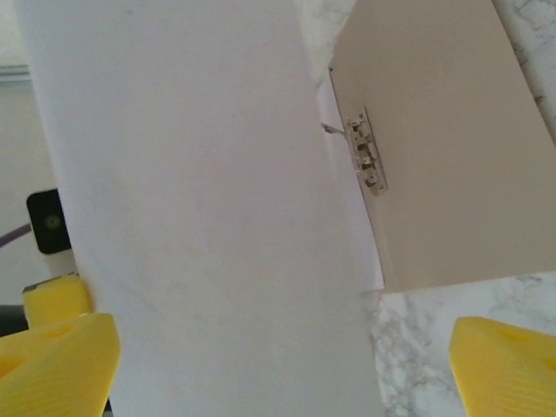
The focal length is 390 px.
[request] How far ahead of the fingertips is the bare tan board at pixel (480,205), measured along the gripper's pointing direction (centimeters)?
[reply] 17.6 centimeters
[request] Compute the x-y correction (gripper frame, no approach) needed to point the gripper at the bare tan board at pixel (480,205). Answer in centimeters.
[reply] Right by 13.9 centimeters, then down by 5.6 centimeters
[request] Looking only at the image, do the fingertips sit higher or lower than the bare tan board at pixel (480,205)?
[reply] Lower
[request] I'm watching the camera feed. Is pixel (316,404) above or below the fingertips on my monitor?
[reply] Below
